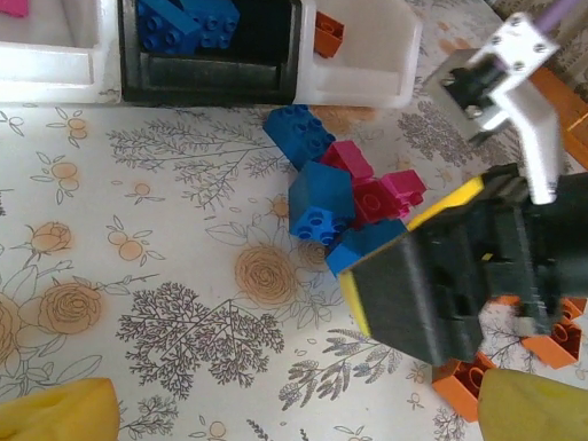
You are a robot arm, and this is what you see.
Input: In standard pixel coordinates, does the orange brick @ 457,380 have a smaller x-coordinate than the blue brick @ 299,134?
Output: No.
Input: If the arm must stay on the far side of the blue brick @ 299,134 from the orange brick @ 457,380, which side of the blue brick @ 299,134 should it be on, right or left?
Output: Left.
